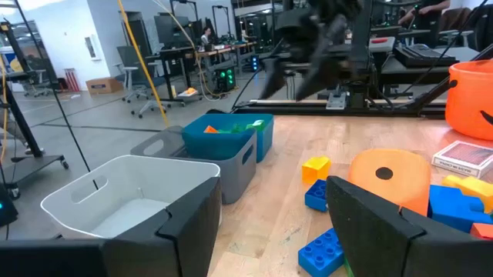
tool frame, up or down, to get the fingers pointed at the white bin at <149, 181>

down

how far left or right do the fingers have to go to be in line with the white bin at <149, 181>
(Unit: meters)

left 0.171m

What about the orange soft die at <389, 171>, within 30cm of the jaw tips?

yes

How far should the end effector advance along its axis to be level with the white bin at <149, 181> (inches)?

10.3in

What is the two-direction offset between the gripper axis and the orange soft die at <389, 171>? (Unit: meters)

right 0.143m and down 0.069m

